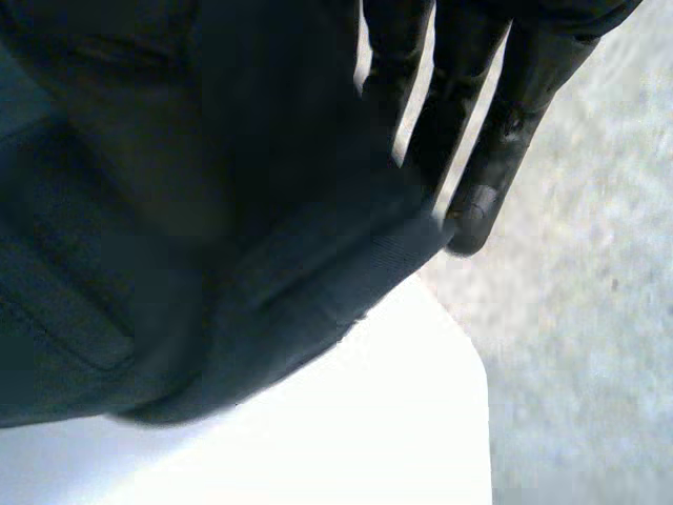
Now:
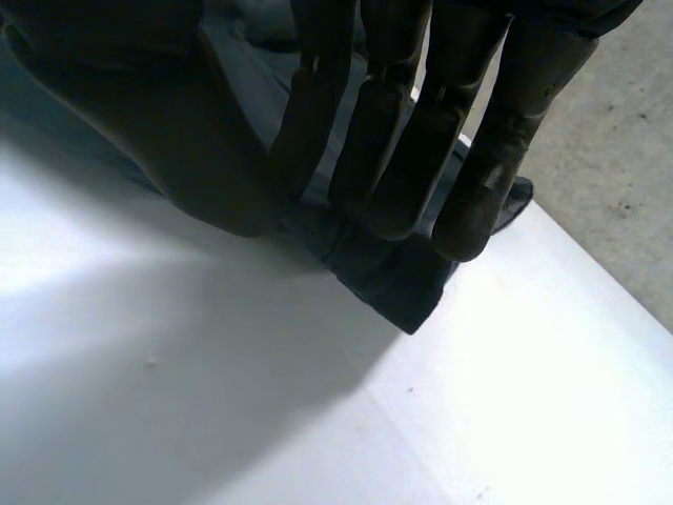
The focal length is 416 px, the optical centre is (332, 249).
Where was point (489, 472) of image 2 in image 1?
out of view
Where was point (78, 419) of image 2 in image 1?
out of view
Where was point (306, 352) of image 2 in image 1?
out of view
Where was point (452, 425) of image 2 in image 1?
out of view
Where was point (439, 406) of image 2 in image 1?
out of view
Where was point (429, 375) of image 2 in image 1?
out of view
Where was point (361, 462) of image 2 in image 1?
out of view
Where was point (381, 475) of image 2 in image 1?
out of view
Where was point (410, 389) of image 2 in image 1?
out of view
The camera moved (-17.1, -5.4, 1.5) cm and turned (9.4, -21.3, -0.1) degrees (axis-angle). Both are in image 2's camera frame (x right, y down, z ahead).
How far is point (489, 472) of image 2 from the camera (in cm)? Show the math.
Same point in image 1: out of view, so can't triangulate
Estimated depth ≈ 18.5 cm
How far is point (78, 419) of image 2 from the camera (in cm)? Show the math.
Same point in image 1: out of view, so can't triangulate
Estimated depth ≈ 11.8 cm
